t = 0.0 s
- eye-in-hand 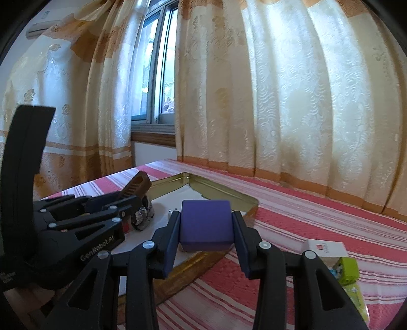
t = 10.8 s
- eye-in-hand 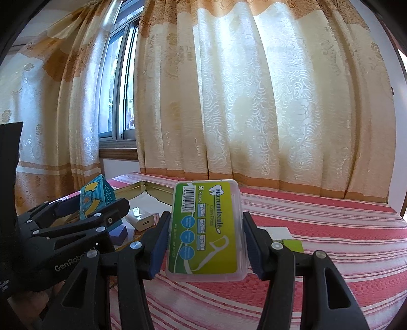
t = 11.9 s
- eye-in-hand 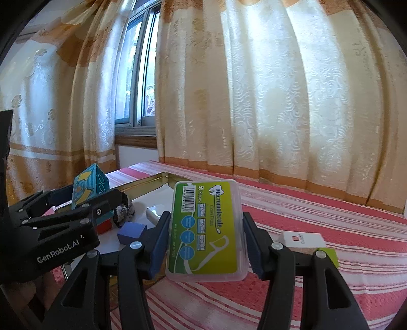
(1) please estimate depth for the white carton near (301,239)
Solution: 7.7 inches
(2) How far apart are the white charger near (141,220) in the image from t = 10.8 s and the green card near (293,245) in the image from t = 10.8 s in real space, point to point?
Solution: 9.6 inches
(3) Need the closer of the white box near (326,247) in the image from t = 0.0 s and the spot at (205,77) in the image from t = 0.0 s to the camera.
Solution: the white box near (326,247) in the image from t = 0.0 s
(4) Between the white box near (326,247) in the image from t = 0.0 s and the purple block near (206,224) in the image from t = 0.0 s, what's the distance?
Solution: 8.2 inches
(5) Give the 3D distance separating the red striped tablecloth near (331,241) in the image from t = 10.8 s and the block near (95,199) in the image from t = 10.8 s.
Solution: 15.2 inches
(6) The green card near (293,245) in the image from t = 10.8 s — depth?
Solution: 7.4 inches
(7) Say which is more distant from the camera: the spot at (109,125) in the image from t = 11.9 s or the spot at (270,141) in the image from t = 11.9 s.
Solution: the spot at (109,125) in the image from t = 11.9 s
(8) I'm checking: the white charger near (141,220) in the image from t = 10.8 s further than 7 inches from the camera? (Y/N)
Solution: Y
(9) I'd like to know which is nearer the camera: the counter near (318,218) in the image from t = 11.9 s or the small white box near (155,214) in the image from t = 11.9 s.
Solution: the small white box
